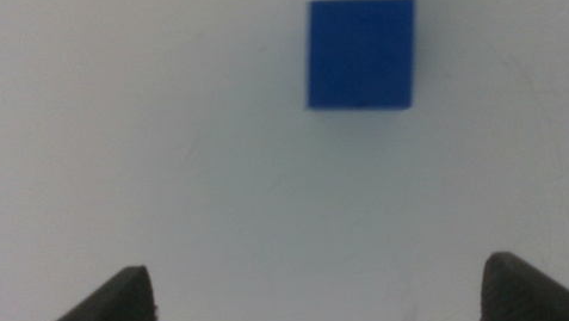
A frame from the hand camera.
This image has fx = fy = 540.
1. how far away is pixel (143,298) from pixel (447,158)
A) 37 centimeters B) 61 centimeters C) 22 centimeters D) 13 centimeters
C) 22 centimeters
2. Hey, which is nearer the camera, pixel (447,158) or pixel (143,298)?
A) pixel (447,158) B) pixel (143,298)
B) pixel (143,298)
3. In this image, is pixel (555,234) over 21 centimeters away from the camera?
A) No B) Yes
B) Yes
4. What's the distance from my viewpoint to pixel (181,234)?
A) 258 centimeters B) 32 centimeters C) 64 centimeters D) 128 centimeters
B) 32 centimeters
5. Between pixel (229,122) and pixel (2,236), how far is it?
A) 15 centimeters B) 70 centimeters C) 33 centimeters
A) 15 centimeters
6. Where along the depth axis is pixel (75,49), counting from the camera?
A) 16 centimeters B) 8 centimeters C) 32 centimeters
C) 32 centimeters
